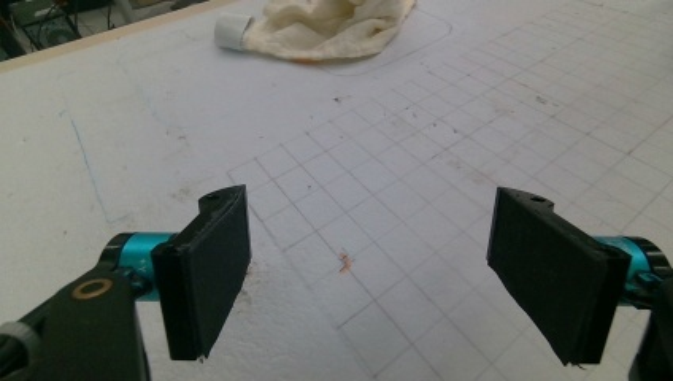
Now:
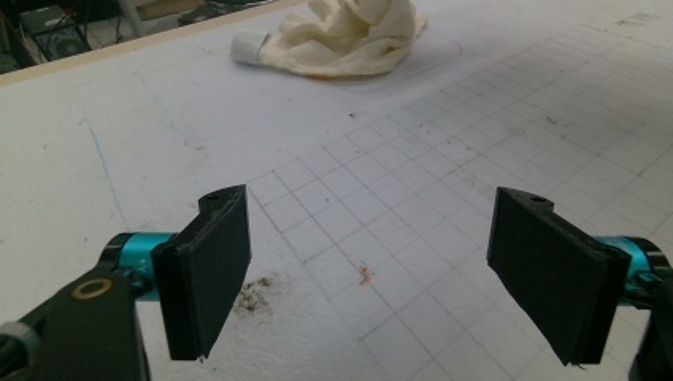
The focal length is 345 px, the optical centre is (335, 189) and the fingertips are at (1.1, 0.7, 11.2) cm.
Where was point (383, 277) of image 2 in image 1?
[363, 263]
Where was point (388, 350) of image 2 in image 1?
[366, 337]
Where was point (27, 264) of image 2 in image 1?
[6, 258]
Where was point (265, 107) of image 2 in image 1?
[249, 93]
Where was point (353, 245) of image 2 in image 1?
[334, 231]
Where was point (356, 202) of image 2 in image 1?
[338, 188]
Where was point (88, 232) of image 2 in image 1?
[67, 225]
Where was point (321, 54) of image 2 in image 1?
[306, 38]
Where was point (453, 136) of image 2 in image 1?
[439, 118]
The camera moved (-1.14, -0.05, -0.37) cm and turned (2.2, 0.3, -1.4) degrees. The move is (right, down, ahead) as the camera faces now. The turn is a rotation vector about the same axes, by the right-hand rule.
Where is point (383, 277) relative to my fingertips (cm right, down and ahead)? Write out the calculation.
Match in image 1: (363, 263)
Lens distortion: small
Corrected for the turn = (363, 263) rotated by (-2.2, -0.3, 1.4) degrees = (359, 278)
Shift in x = 359 - 383 = -24 px
Pixels from centre = 359 - 335 = 24 px
Depth = (focal length × move right - pixels from centre × move ahead) / shift = (345 × (-1.14) - 24 × (-0.37)) / (-24) = (-393.3 - (-8.88)) / (-24) = -384.42 / (-24) = 16.0 cm
Right of the camera = (x - centre x) × depth / focal length = (383 - 335) × 16.0 / 345 = 2.2 cm
Down from the camera = (y - centre y) × depth / focal length = (277 - 189) × 16.0 / 345 = 4.1 cm
Offset = (right, down, depth) - fingertips = (2.2, 4.1, 16.0) - (1.1, 0.7, 11.2) = (1.1, 3.4, 4.8) cm
Is that point where the fingertips would close? no
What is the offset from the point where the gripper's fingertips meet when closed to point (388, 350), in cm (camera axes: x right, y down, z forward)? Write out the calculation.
Match in image 1: (366, 337)
Lens distortion: small
Corrected for the turn = (366, 337) rotated by (-2.2, -0.3, 1.4) degrees = (361, 354)
Shift in x = 361 - 388 = -27 px
Pixels from centre = 361 - 335 = 26 px
Depth = (focal length × move right - pixels from centre × move ahead) / shift = (345 × (-1.14) - 26 × (-0.37)) / (-27) = (-393.3 - (-9.62)) / (-27) = -383.68 / (-27) = 14.2 cm
Right of the camera = (x - centre x) × depth / focal length = (388 - 335) × 14.2 / 345 = 2.2 cm
Down from the camera = (y - centre y) × depth / focal length = (350 - 189) × 14.2 / 345 = 6.6 cm
Offset = (right, down, depth) - fingertips = (2.2, 6.6, 14.2) - (1.1, 0.7, 11.2) = (1.1, 5.9, 3.0) cm
Is that point where the fingertips would close? no
